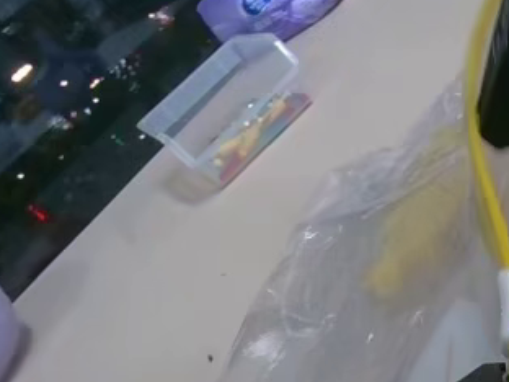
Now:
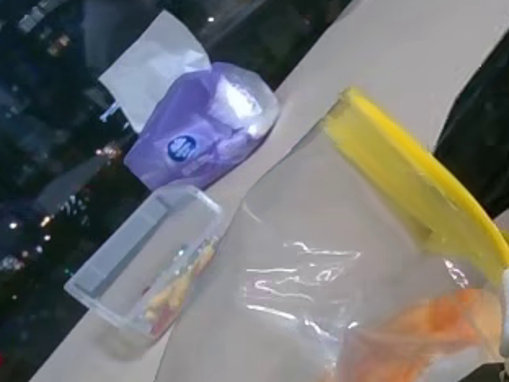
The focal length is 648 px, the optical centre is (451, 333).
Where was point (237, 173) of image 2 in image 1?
[311, 33]
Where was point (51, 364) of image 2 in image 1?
[116, 206]
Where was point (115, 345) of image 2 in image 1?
[181, 189]
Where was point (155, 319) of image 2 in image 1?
[224, 166]
